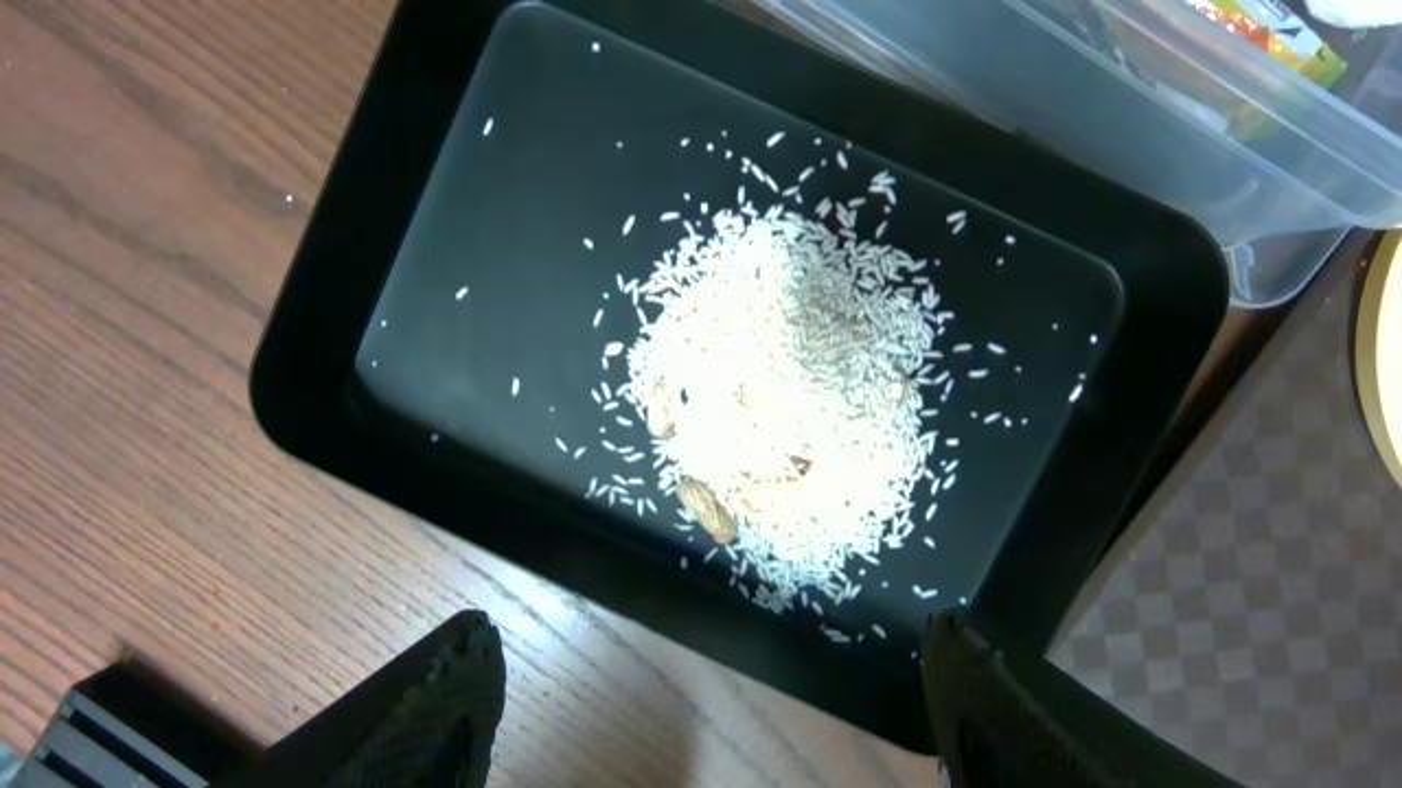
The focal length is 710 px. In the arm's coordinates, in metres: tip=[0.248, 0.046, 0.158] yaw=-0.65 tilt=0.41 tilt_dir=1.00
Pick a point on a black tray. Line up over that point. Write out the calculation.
Black tray: at (461, 206)
Spot straight below the gripper: (719, 465)
Gap right in the image ~ -0.096 m
Gap up in the image ~ 0.094 m
Image right, in the arm's axes = (cos(yaw), sin(yaw)) = (cos(-0.65), sin(-0.65)) = (0.796, -0.605)
Image up, in the arm's axes = (-sin(yaw), cos(yaw)) = (0.605, 0.796)
Move = gap right * image right + gap up * image up = -0.096 * (0.796, -0.605) + 0.094 * (0.605, 0.796) = (-0.020, 0.133) m
Goal = tip + move = (0.248, 0.046) + (-0.020, 0.133) = (0.228, 0.179) m
Distance to move = sqrt((-0.020)**2 + 0.133**2) = 0.134 m
Lined up to begin with (within 0.02 m)? 0.134 >= 0.02, so no
